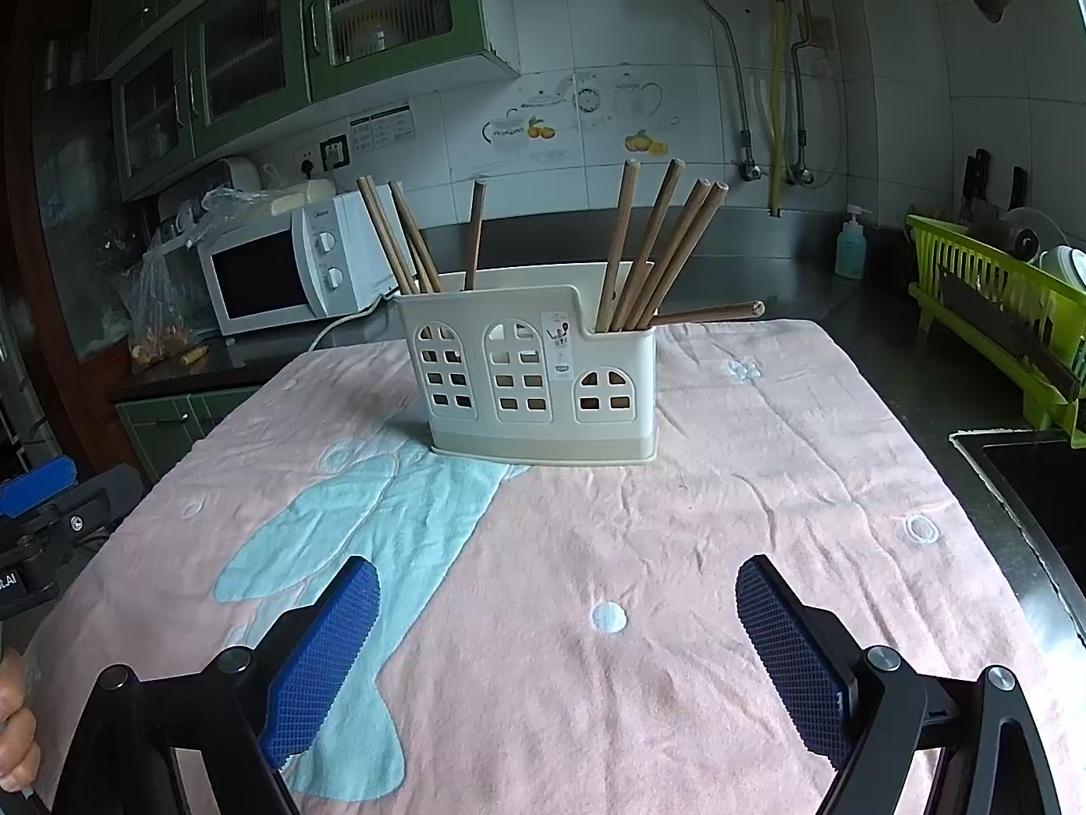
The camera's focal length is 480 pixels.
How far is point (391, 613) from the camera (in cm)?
26.8
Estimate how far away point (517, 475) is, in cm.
37.2
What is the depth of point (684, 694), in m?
0.203
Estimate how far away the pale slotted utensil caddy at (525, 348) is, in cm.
37.8
